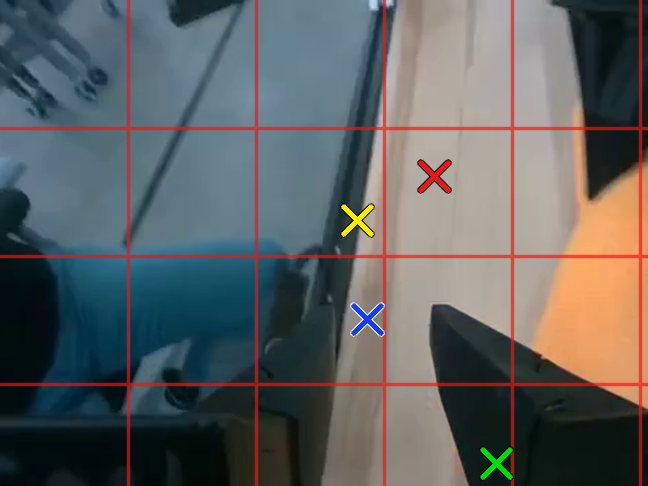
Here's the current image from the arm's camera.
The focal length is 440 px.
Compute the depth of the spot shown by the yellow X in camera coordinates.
Roughly 24.2 centimeters from the viewpoint.
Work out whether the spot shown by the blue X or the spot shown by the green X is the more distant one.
The spot shown by the blue X, I'd say.
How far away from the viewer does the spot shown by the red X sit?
Around 23.6 centimeters.
